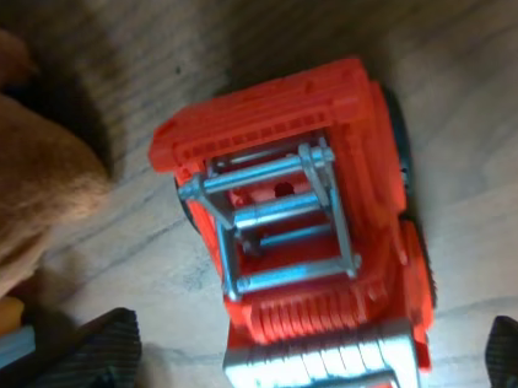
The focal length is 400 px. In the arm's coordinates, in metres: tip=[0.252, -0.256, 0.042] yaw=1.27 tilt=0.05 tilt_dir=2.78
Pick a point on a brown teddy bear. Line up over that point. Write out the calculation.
Brown teddy bear: at (11, 176)
Where the gripper would land: (306, 346)
Offset right in the picture ~ -0.073 m
Offset up in the picture ~ 0.036 m
Picture right, in the arm's axes = (cos(yaw), sin(yaw)) = (cos(1.27), sin(1.27)) = (0.296, 0.955)
Picture up, in the arm's axes = (-sin(yaw), cos(yaw)) = (-0.955, 0.296)
Move = offset right * picture right + offset up * picture up = -0.073 * (0.296, 0.955) + 0.036 * (-0.955, 0.296) = (-0.056, -0.059) m
New position = tip + move = (0.252, -0.256) + (-0.056, -0.059) = (0.196, -0.315) m
Length of the move = sqrt((-0.056)**2 + (-0.059)**2) = 0.081 m
Lined up already (within 0.02 m)? 0.081 >= 0.02, so no
